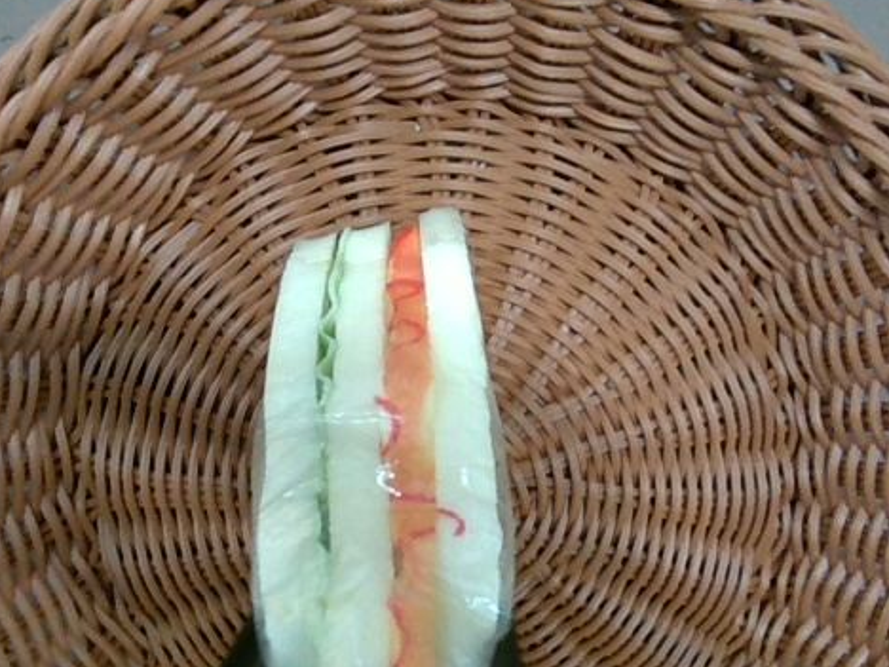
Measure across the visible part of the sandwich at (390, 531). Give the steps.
Real size ≈ 4.7 cm
Edges: (256, 528), (505, 535)
Size in the image = √((505 − 256)² + (535 − 528)²) = 249 px
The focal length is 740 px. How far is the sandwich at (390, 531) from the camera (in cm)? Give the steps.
Depth = focal length × real size / size in the image = 740 × 4.7 / 249 = 14.0 cm
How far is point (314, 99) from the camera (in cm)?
19.8
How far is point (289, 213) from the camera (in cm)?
20.6
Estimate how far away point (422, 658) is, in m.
0.126
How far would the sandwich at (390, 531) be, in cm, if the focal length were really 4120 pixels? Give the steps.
Depth = focal length × real size / size in the image = 4120 × 4.7 / 249 = 77.8 cm
